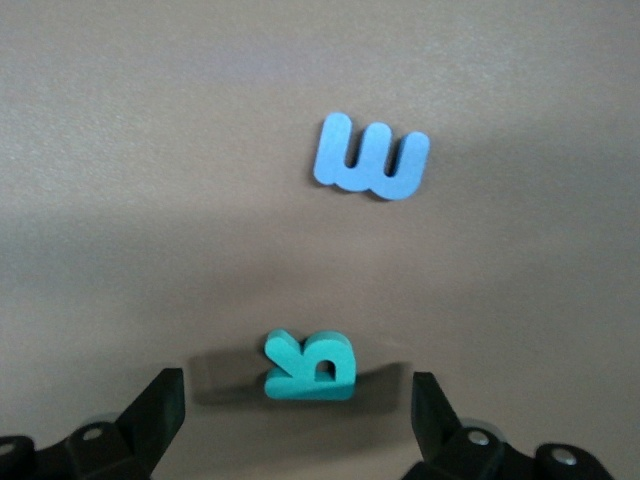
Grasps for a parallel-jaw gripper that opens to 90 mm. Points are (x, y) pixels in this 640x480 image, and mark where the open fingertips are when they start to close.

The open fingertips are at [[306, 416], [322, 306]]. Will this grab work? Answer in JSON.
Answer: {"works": true}

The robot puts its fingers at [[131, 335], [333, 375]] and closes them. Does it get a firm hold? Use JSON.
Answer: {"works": false, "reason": "finger_hits_object"}

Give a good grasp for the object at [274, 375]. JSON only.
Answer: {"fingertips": [[307, 416], [310, 304]]}

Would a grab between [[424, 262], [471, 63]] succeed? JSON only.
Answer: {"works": false, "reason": "misses"}

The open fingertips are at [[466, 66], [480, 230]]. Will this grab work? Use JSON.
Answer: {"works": false, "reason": "misses"}

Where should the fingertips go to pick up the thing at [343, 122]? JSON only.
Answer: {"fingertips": [[356, 221], [383, 89]]}

